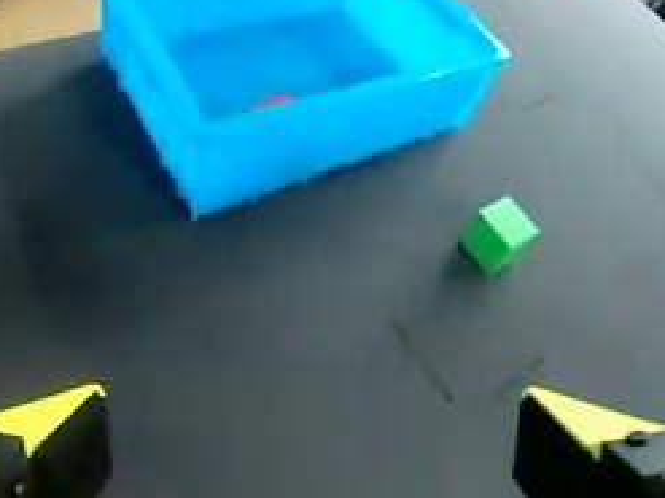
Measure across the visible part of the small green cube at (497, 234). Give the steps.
Real size ~ 4.1 cm
Edges: (473, 260), (522, 210)
Size in pixels = sqrt((522 - 473)**2 + (260 - 210)**2) = 70 px
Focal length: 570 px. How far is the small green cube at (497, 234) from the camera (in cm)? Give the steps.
Distance from the camera = focal length * real size / size in pixels = 570 * 4.1 / 70 = 33.4 cm
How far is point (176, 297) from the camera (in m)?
0.27
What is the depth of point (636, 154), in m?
0.45
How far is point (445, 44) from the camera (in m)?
0.39
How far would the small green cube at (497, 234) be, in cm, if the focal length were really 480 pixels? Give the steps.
Distance from the camera = focal length * real size / size in pixels = 480 * 4.1 / 70 = 28.1 cm
